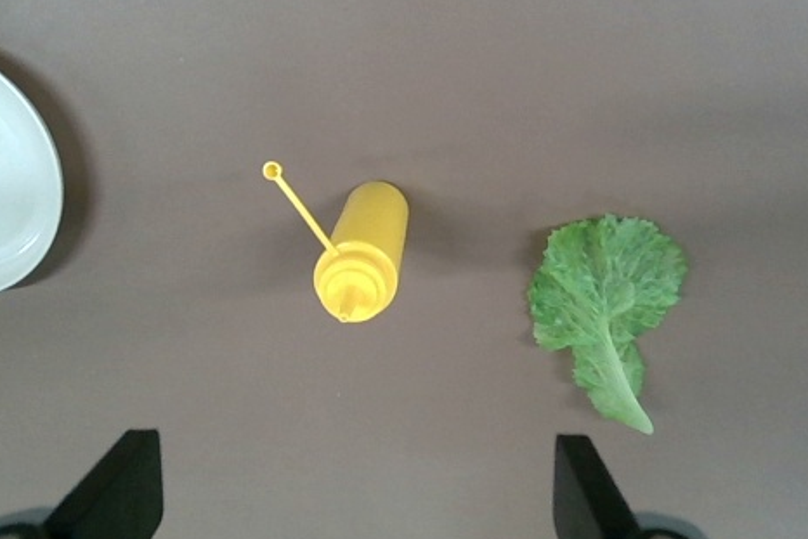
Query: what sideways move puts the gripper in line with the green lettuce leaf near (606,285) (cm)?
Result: 15.9 cm to the right
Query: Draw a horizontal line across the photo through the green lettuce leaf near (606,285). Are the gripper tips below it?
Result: Yes
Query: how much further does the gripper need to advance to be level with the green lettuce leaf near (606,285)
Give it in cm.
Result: 32.4 cm
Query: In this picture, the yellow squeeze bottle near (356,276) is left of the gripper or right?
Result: Left
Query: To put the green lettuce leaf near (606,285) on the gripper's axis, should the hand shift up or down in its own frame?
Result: Down
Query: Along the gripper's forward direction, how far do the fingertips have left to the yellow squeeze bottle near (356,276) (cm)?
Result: 19.9 cm
